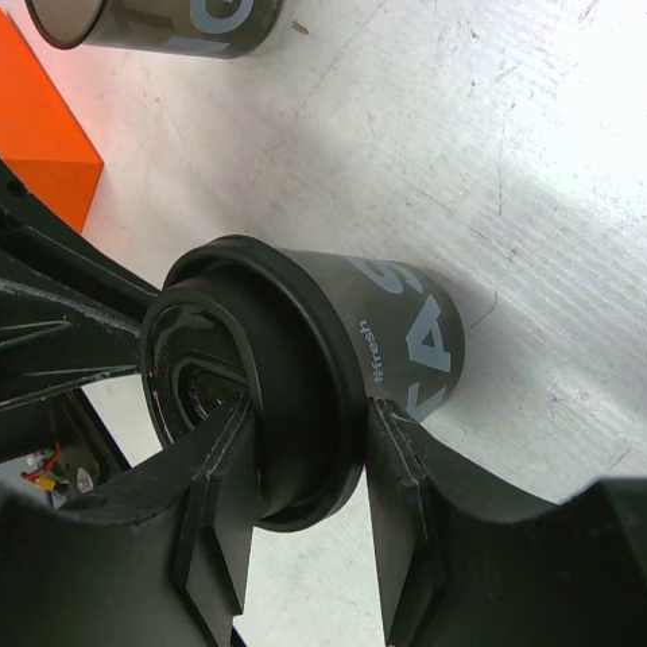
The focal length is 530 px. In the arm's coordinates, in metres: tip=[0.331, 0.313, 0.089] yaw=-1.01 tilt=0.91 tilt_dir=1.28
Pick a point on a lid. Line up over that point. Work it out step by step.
Lid: at (299, 437)
Going straight down, the gripper lands at: (452, 330)
Error right in the image: about 0.013 m, after correcting for the viewing angle (in raw pixels, the point is left of the landing spot)
Error up in the image: about -0.004 m
Image right, in the arm's axes = (cos(yaw), sin(yaw)) = (cos(-1.01), sin(-1.01)) = (0.532, -0.847)
Image up, in the arm's axes = (-sin(yaw), cos(yaw)) = (0.847, 0.532)
Move = error right * image right + error up * image up = 0.013 * (0.532, -0.847) + (-0.004) * (0.847, 0.532) = (0.004, -0.013) m
Target = tip + move = (0.331, 0.313) + (0.004, -0.013) = (0.335, 0.300) m
Distance to move = sqrt(0.004^2 + (-0.013)^2) = 0.014 m
Lined up before the move (within 0.02 m)? 0.014 < 0.02, so yes
